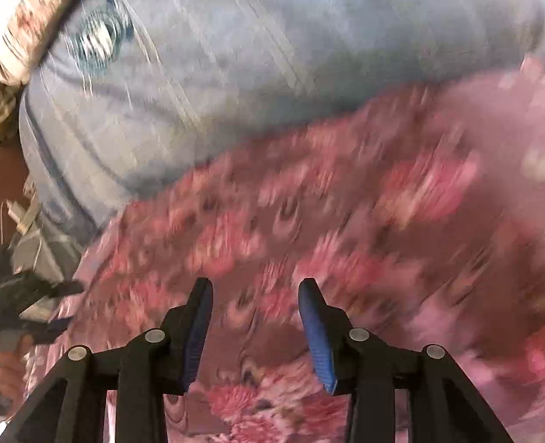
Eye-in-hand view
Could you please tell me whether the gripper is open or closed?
It is open.
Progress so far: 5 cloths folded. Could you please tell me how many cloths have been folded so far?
5 cloths
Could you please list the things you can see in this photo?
I can see a dark red floral fabric, a blue-grey fabric, black gripper fingers with bolts, and a dark object at the left edge.
Pixel (453, 197) and the spot seen at (289, 46): which one is nearer to the camera? Tell me briefly.
The closer one is pixel (453, 197).
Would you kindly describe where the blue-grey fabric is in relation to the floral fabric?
The blue-grey fabric lies next to the floral fabric, just beyond it.
